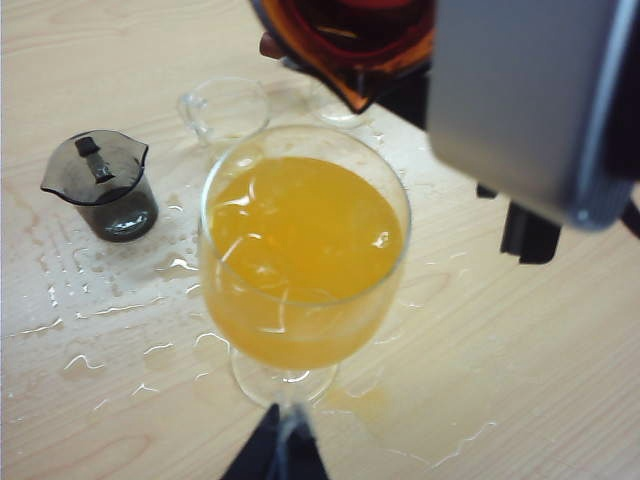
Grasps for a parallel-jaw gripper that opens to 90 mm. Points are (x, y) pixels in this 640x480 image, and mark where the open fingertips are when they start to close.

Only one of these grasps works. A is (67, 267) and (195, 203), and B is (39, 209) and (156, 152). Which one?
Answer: B

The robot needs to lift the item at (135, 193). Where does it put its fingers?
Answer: [[42, 218], [170, 163]]

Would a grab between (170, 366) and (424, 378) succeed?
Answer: No

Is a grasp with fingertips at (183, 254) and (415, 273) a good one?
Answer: Yes

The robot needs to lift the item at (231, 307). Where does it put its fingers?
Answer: [[184, 245], [416, 286]]

